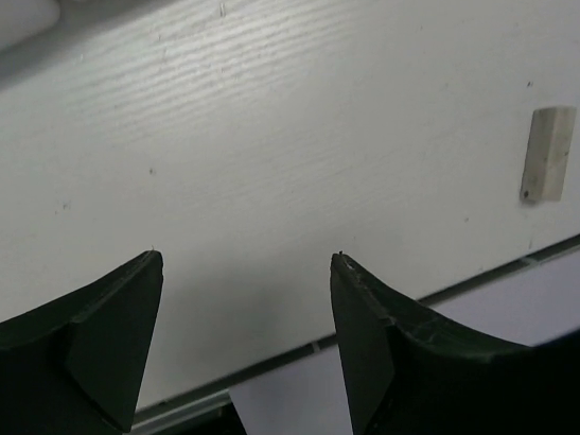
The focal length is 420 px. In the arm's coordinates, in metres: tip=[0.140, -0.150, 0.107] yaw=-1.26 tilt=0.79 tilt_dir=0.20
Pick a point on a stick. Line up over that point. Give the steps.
Stick: at (549, 154)
Spot straight below the gripper: (233, 225)
Offset right in the image ≈ 0.179 m
Offset up in the image ≈ 0.041 m
Image right, in the arm's axes = (cos(yaw), sin(yaw)) = (cos(-1.26), sin(-1.26)) = (0.306, -0.952)
Image up, in the arm's axes = (-sin(yaw), cos(yaw)) = (0.952, 0.306)
Move = offset right * image right + offset up * image up = 0.179 * (0.306, -0.952) + 0.041 * (0.952, 0.306) = (0.094, -0.158) m
New position = tip + move = (0.140, -0.150) + (0.094, -0.158) = (0.234, -0.308) m
Length of the move = sqrt(0.094^2 + (-0.158)^2) = 0.184 m
Lined up to begin with (within 0.02 m)? 0.184 >= 0.02, so no
